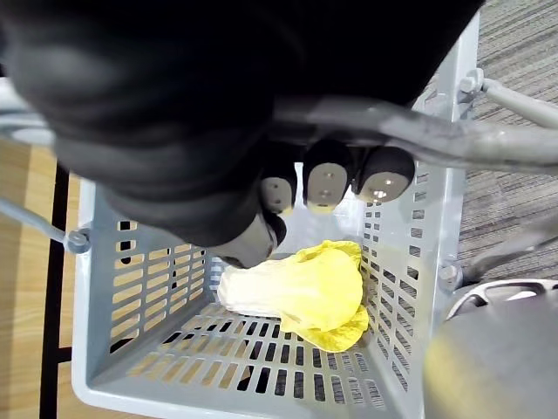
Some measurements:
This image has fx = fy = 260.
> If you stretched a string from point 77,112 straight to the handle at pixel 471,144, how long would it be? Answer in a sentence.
The distance is about 9.5 centimeters.
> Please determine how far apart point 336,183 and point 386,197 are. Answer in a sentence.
It comes to 2.0 centimeters.
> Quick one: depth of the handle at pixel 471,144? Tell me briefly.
Roughly 7.5 centimeters from the viewpoint.
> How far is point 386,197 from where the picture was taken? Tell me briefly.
Roughly 9.3 centimeters.
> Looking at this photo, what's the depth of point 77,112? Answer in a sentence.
It's roughly 4.4 centimeters from the lens.
